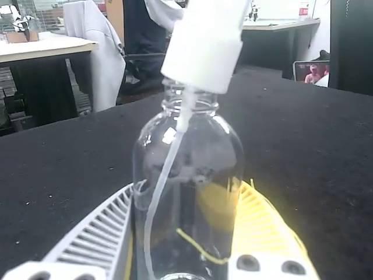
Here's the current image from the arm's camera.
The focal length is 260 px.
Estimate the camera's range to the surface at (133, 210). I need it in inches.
About 4.1 in from the camera.
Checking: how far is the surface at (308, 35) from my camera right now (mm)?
Maybe 2635 mm.
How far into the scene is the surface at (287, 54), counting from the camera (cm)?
Depth: 270.5 cm.
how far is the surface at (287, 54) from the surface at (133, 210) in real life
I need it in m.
2.959 m
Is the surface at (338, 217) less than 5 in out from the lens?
Nope
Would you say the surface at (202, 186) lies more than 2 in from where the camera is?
Yep
